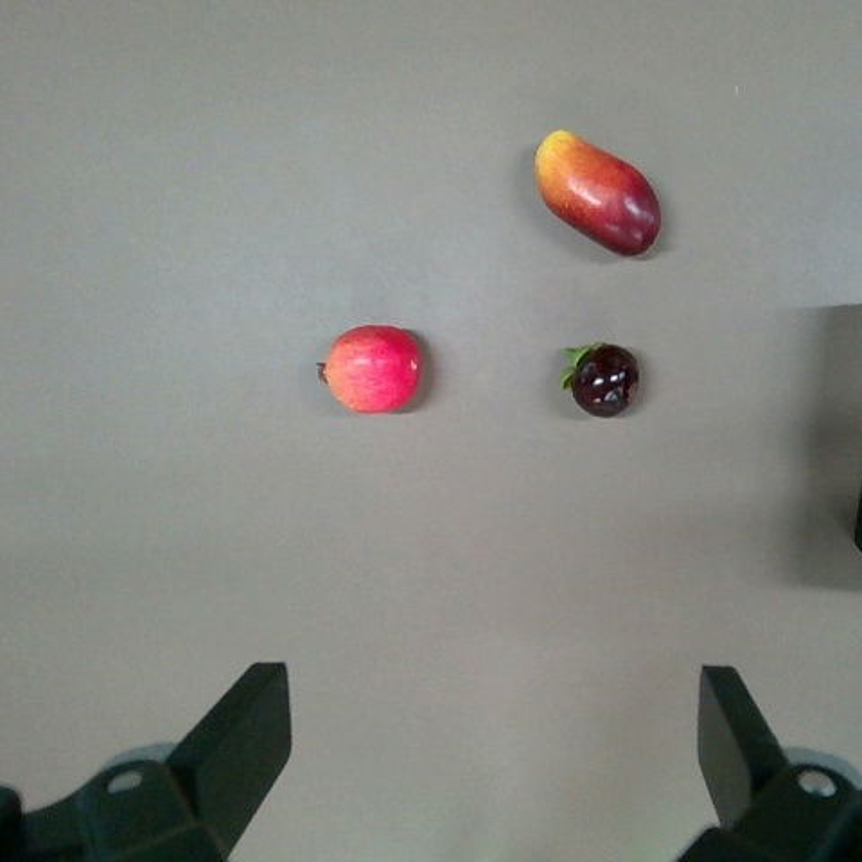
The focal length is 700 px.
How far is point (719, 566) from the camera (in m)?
0.639
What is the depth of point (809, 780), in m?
0.106
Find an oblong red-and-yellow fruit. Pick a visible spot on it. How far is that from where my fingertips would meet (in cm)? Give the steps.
Where the fingertips would meet: at (493, 701), depth ≈ 16.4 cm
Oblong red-and-yellow fruit: at (589, 187), depth ≈ 54.7 cm
Ahead = object depth - fingertip depth = 54.7 - 16.4 = 38.3 cm
Right of the fingertips ≈ 5.2 cm
Down from the fingertips ≈ -26.0 cm
Straight-line distance = sqrt(ahead^2 + right^2 + down^2) = sqrt(38.3^2 + 5.2^2 + (-26.0)^2) = 46.6 cm
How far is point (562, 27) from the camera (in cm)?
58.5
